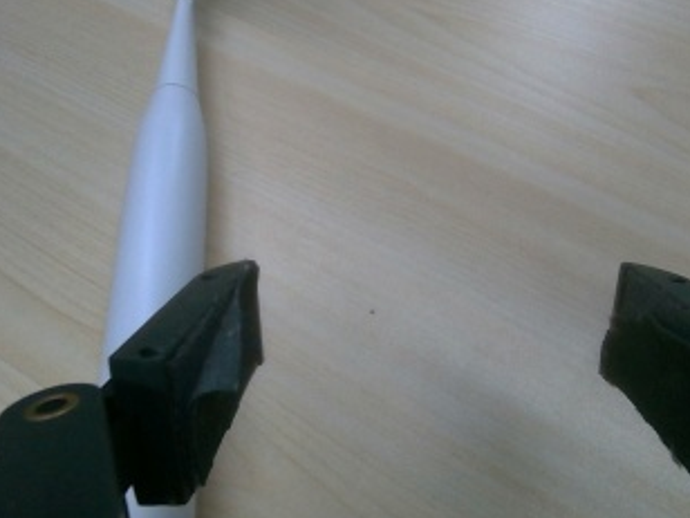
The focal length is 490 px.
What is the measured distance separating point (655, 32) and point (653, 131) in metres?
0.057

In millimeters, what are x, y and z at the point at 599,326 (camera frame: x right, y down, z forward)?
(82, 22, 150)

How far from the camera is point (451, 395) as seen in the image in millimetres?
145

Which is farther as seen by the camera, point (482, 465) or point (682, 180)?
point (682, 180)

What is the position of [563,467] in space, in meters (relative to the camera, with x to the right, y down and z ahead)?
(0.062, 0.059, 0.134)

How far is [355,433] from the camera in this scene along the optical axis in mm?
144

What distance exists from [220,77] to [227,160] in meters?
0.043

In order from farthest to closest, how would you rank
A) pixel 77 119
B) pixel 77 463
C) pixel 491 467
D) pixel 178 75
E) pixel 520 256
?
1. pixel 77 119
2. pixel 178 75
3. pixel 520 256
4. pixel 491 467
5. pixel 77 463

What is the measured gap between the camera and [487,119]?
0.188 m

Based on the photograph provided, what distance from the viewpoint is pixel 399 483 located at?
0.448 feet

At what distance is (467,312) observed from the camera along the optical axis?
0.511 feet

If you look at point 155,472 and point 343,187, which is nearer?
point 155,472

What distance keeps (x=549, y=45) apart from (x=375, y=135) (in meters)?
0.089

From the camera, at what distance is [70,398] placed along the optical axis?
0.218 ft

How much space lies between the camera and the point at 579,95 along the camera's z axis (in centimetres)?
18.9

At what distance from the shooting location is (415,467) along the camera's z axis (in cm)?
13.8

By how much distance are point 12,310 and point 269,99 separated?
118 millimetres

